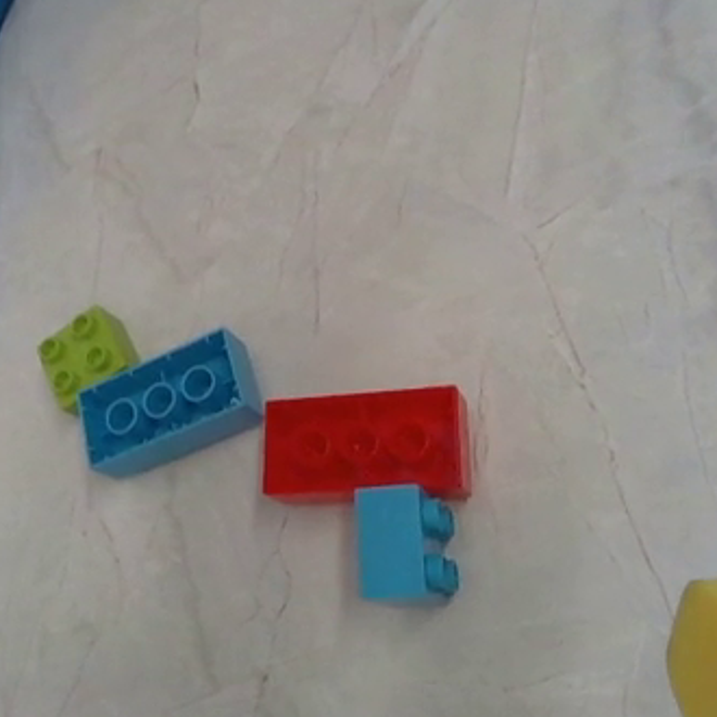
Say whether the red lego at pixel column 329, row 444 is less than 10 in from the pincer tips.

yes

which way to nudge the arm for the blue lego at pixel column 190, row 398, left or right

left

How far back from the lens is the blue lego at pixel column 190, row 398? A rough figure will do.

12 in

